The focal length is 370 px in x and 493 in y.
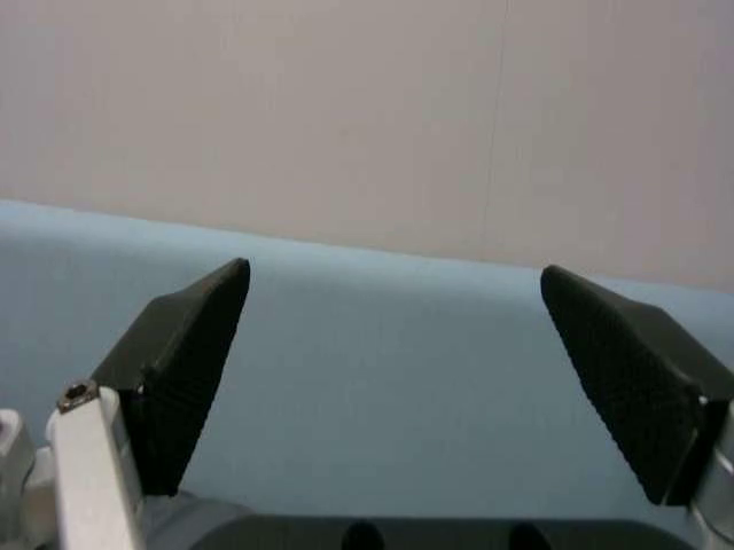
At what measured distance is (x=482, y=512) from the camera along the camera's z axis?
665 millimetres

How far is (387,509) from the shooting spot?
2.224ft

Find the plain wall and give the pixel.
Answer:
(344,103)
